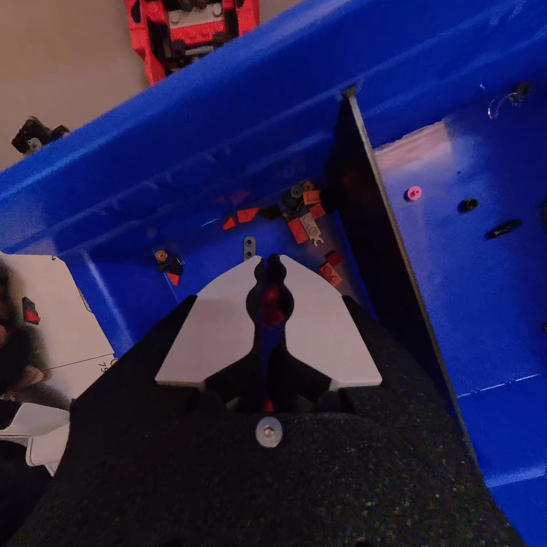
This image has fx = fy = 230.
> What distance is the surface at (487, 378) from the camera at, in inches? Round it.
approx. 6 in
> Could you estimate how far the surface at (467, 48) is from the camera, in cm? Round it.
approx. 8 cm
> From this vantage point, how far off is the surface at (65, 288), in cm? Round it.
approx. 18 cm
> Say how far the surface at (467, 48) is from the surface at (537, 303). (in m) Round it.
approx. 0.16 m
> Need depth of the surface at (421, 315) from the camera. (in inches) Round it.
approx. 3 in
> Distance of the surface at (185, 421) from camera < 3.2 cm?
no
